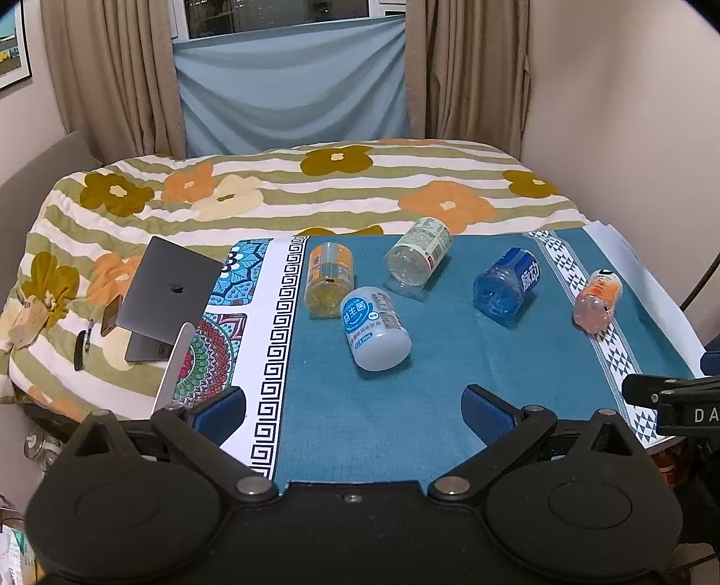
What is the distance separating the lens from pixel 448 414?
1.054ft

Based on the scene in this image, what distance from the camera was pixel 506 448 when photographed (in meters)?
0.072

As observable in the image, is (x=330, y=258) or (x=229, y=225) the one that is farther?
(x=229, y=225)

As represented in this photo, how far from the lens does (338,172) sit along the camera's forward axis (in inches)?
42.32

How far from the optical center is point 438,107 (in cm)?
134.6

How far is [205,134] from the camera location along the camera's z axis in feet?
4.629

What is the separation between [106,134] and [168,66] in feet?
1.462

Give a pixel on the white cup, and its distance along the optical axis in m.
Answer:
(376, 329), 0.326 m

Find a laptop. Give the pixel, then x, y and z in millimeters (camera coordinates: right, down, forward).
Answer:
[169,290], at (-402, -47, 654)

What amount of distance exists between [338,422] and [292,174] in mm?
981

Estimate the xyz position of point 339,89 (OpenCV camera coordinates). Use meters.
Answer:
(-0.069, -1.058, 1.342)

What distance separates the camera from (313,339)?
396 millimetres

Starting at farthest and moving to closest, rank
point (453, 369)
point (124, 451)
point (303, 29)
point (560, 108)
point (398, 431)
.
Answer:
point (303, 29) → point (560, 108) → point (453, 369) → point (398, 431) → point (124, 451)

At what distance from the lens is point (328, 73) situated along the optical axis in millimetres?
1276

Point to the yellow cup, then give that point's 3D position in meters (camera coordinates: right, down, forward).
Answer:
(326, 279), at (-0.030, -0.037, 0.377)

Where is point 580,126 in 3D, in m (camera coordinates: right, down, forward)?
(0.844, -0.694, 0.892)

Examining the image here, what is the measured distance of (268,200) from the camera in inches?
38.93

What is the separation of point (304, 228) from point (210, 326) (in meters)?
0.537

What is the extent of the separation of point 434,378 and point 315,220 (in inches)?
26.57

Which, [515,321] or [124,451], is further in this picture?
[515,321]

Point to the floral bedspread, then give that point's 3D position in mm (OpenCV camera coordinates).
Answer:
(360,189), at (22, -382, 998)
